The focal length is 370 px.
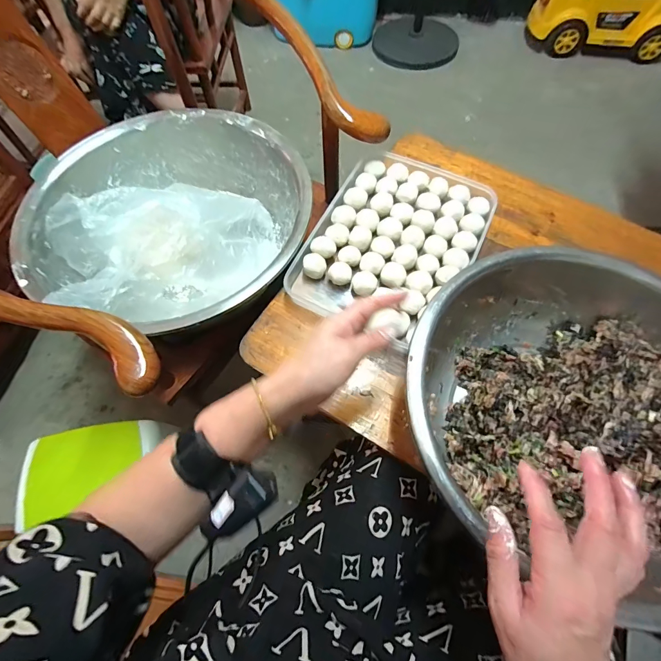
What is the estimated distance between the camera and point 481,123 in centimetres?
152.1

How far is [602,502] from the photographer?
247mm

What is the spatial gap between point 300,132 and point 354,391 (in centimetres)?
138.2

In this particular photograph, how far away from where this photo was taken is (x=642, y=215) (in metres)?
1.299

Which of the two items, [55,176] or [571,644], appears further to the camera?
[55,176]

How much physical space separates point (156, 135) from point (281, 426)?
2.321ft

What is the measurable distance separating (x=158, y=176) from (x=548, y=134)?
59.13 inches

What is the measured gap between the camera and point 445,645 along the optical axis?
0.417 meters

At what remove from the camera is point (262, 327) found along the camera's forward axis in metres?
0.564

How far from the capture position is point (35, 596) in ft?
0.685

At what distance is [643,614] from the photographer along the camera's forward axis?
1.020ft

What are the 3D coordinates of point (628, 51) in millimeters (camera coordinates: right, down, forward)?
(1355, -1265, 1708)

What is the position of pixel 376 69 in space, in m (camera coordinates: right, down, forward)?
(0.206, -1.177, 1.678)

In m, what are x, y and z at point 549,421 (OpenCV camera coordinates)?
(0.274, 0.114, 0.461)

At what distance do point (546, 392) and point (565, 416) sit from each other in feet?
0.167

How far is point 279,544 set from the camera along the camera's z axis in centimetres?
45.1

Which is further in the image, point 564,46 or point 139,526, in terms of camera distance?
point 564,46

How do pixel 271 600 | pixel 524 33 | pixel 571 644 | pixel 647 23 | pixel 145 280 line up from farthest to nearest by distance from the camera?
1. pixel 524 33
2. pixel 647 23
3. pixel 145 280
4. pixel 271 600
5. pixel 571 644

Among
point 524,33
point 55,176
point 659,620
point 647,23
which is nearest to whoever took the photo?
point 659,620

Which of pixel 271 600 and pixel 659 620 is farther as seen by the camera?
pixel 271 600

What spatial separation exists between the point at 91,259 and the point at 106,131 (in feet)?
0.865

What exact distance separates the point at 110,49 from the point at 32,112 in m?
0.351

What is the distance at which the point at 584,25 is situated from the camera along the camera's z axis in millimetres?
1638
